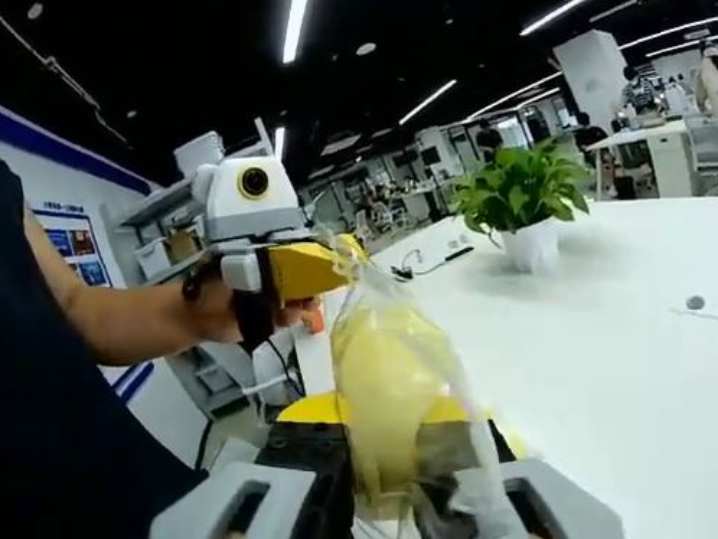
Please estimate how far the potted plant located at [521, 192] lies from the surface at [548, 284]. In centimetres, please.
22.3 centimetres.
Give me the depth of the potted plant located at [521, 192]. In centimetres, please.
58.0 centimetres.
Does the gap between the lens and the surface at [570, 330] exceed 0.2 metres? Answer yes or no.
Yes.
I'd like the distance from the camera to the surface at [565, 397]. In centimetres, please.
31.7 centimetres.
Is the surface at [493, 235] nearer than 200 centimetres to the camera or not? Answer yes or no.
Yes.
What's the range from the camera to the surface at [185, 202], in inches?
94.8 inches.
